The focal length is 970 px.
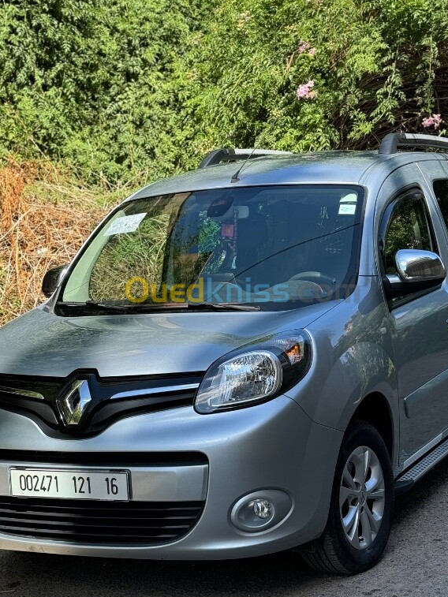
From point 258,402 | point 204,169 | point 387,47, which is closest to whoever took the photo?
point 258,402

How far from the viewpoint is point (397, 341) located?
182 inches

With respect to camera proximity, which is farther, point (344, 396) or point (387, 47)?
point (387, 47)

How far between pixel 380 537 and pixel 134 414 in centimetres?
136

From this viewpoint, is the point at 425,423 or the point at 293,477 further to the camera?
the point at 425,423

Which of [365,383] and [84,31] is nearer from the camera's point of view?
[365,383]

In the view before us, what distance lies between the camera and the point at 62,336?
442 centimetres

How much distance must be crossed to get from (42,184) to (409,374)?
18.6ft

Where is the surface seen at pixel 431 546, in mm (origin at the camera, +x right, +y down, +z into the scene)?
(991, 1185, 4652)

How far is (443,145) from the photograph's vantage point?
6.46 m

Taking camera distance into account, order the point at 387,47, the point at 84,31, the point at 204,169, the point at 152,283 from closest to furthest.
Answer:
the point at 152,283
the point at 204,169
the point at 387,47
the point at 84,31

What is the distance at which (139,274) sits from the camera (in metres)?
5.06

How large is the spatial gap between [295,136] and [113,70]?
4369mm

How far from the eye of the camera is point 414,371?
4810 millimetres

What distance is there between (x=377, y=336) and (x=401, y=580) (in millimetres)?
1074

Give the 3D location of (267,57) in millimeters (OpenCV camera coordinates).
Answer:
(402, -2214, 8913)

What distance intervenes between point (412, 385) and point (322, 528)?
1.08 m

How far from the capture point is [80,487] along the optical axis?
12.6 ft

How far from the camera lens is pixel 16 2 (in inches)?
442

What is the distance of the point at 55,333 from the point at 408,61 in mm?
5333

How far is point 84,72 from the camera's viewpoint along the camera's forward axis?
11864mm

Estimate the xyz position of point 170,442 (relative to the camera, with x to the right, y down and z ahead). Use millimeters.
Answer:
(-203, 551, 3730)

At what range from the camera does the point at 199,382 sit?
3838 mm
